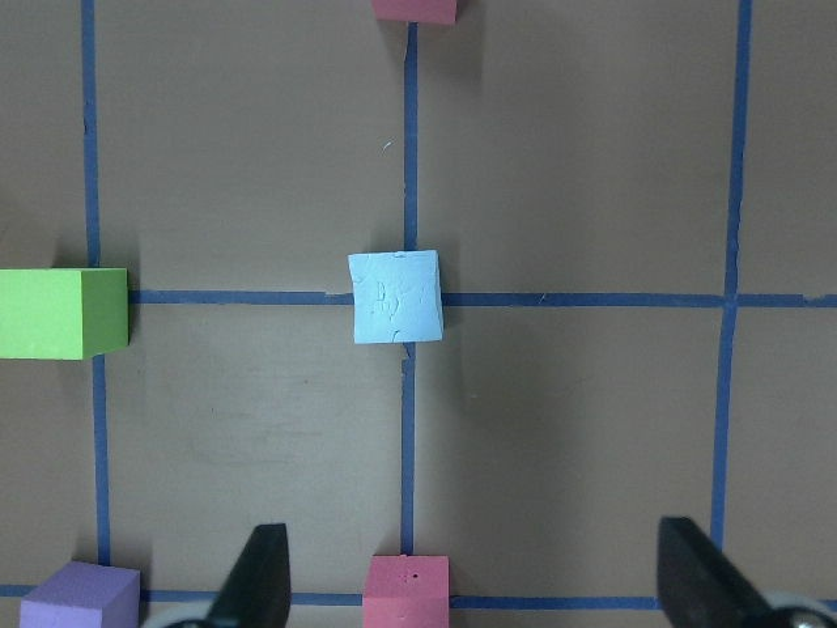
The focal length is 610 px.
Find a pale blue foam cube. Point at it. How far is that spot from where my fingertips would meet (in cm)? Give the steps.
Where the fingertips would meet: at (469, 534), depth: about 16.0 cm
Pale blue foam cube: at (396, 284), depth: about 39.7 cm
Forward = object depth - fingertip depth = 39.7 - 16.0 = 23.7 cm
Right of the fingertips: about -2.9 cm
Down from the fingertips: about -7.8 cm
Straight-line distance = sqrt(forward^2 + right^2 + down^2) = sqrt(23.7^2 + (-2.9)^2 + (-7.8)^2) = 25.1 cm
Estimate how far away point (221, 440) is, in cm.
46.9
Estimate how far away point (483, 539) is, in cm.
47.1
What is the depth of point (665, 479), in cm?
46.4
